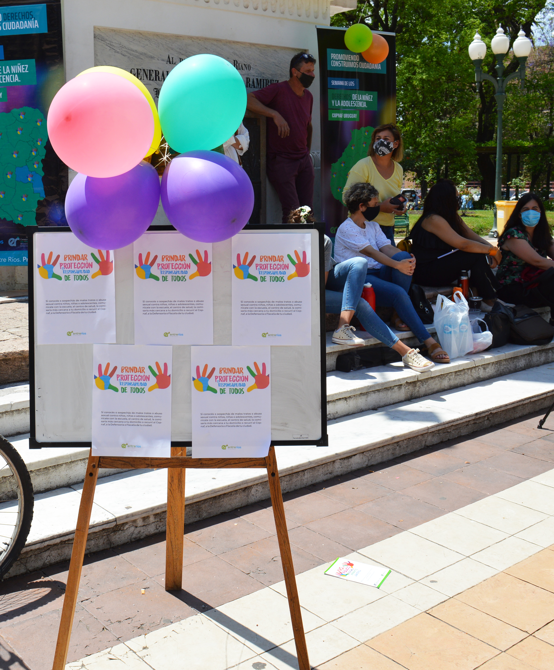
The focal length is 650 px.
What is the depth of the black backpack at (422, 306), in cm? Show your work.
Opposite edges: (411, 283), (432, 323)
Actual span across the view ≈ 44.2 cm
Apparent span = sqrt((432 - 411)^2 + (323 - 283)^2) = 45 px
Depth = focal length * actual span / apparent span = 650 * 44.2 / 45 = 638.4 cm
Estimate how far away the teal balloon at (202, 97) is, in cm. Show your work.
Opposite edges: (203, 54), (203, 150)
Actual span across the view ≈ 32.2 cm
Apparent span = 150 - 54 = 96 px
Depth = focal length * actual span / apparent span = 650 * 32.2 / 96 = 218.0 cm
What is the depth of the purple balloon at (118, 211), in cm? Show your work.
Opposite edges: (64, 205), (158, 205)
Actual span across the view ≈ 30.8 cm
Apparent span = 158 - 64 = 94 px
Depth = focal length * actual span / apparent span = 650 * 30.8 / 94 = 213.0 cm
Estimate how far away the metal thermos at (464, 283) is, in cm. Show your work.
Opposite edges: (466, 270), (466, 299)
Actual span across the view ≈ 31.0 cm
Apparent span = 299 - 270 = 29 px
Depth = focal length * actual span / apparent span = 650 * 31.0 / 29 = 694.8 cm
